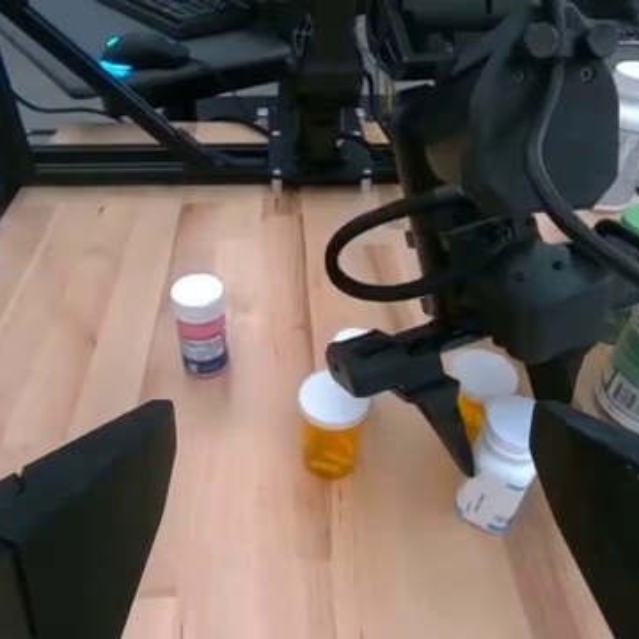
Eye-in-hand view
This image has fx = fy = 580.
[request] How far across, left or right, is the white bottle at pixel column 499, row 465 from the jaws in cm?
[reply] right: 10.1
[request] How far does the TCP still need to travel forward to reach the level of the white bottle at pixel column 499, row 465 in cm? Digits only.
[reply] 18.9
